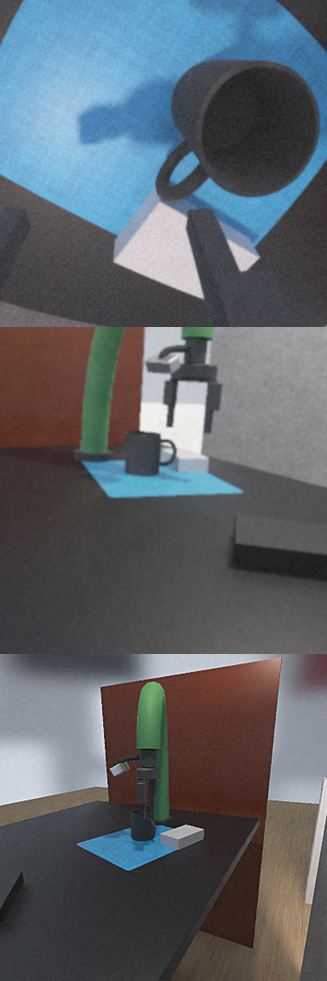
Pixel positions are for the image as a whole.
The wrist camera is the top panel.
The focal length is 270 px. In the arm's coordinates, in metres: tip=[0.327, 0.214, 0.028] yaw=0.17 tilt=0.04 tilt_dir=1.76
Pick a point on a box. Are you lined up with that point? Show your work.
Box: at (168, 244)
Where the gripper would land: (116, 154)
Offset right in the picture ≈ 0.044 m
Offset up in the picture ≈ -0.068 m
Picture right, in the arm's axes = (cos(yaw), sin(yaw)) = (cos(0.17), sin(0.17)) = (0.986, 0.169)
Picture up, in the arm's axes = (-sin(yaw), cos(yaw)) = (-0.169, 0.986)
Move = offset right * picture right + offset up * picture up = 0.044 * (0.986, 0.169) + (-0.068) * (-0.169, 0.986) = (0.055, -0.060) m
Target = tip + move = (0.327, 0.214) + (0.055, -0.060) = (0.382, 0.154) m
Distance to move = sqrt(0.055^2 + (-0.060)^2) = 0.081 m
Lined up (within 0.02 m)? 0.081 >= 0.02, so no
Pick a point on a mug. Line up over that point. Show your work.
Mug: at (241, 127)
Where the gripper would land: (116, 154)
Offset right in the picture ≈ 0.104 m
Offset up in the picture ≈ 0.027 m
Picture right, in the arm's axes = (cos(yaw), sin(yaw)) = (cos(0.17), sin(0.17)) = (0.986, 0.169)
Picture up, in the arm's axes = (-sin(yaw), cos(yaw)) = (-0.169, 0.986)
Move = offset right * picture right + offset up * picture up = 0.104 * (0.986, 0.169) + 0.027 * (-0.169, 0.986) = (0.098, 0.044) m
Target = tip + move = (0.327, 0.214) + (0.098, 0.044) = (0.425, 0.258) m
Distance to move = sqrt(0.098^2 + 0.044^2) = 0.107 m
Already lined up (within 0.02 m)? 0.107 >= 0.02, so no
